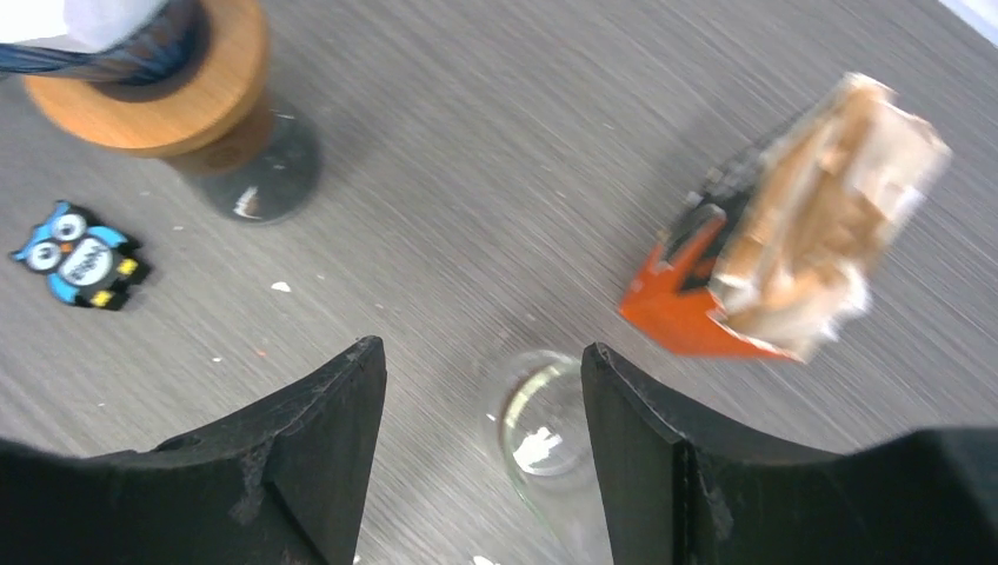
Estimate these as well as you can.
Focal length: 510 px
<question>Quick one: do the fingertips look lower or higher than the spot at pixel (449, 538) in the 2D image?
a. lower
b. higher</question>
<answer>b</answer>
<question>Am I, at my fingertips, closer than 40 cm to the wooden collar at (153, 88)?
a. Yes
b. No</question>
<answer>a</answer>
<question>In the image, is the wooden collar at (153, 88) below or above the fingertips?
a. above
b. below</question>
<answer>a</answer>
